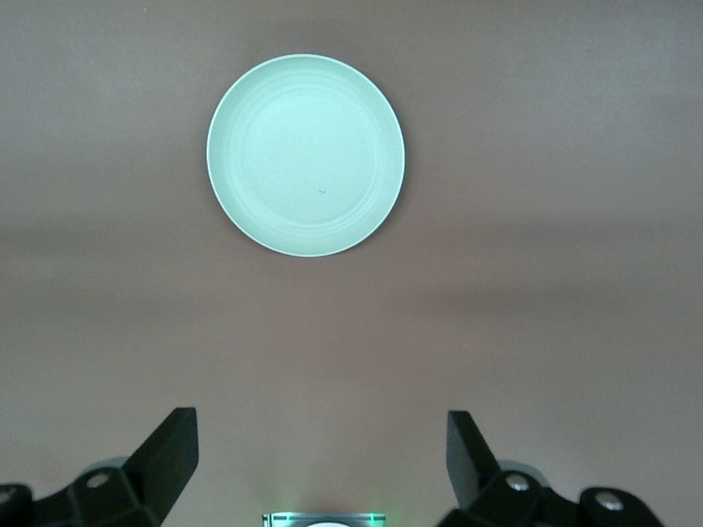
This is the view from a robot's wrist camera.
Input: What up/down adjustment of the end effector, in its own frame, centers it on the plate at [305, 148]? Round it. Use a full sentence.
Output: In the end effector's frame, the vertical correction needed to align with the plate at [305, 148] is 16 centimetres up.
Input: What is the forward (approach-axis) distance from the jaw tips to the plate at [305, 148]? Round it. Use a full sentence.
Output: Only counting the approach direction, the plate at [305, 148] is forward of the fingertip plane by 36 centimetres.
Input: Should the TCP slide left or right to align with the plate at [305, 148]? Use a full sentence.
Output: In the photo, the plate at [305, 148] is found to the left of the gripper.
